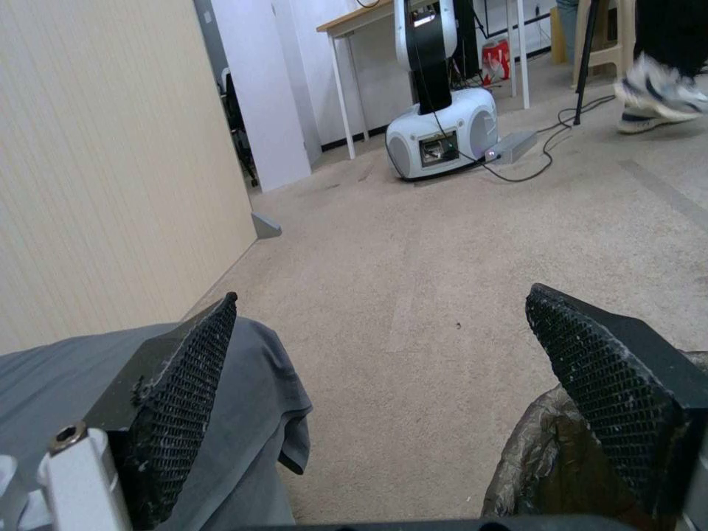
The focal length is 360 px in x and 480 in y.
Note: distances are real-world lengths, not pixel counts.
Prompt: Measure how far the spot at 469,330 and the spot at 466,53 are from each other.
Response: 292.1 cm

Prompt: Which is nearer to us in this shot, the spot at 457,504 or the spot at 35,25?
Response: the spot at 457,504

Prompt: How far does the camera sit from the spot at 694,132?
Response: 123.1 cm

Prompt: what is distance of the spot at 469,330 to the camera
Response: 79.5 cm

Prompt: In terms of depth, which comes first from the camera: the spot at 466,53 or the spot at 362,305?
Response: the spot at 362,305

Prompt: How far does the camera sit from the spot at 475,152?
Response: 158.5 cm

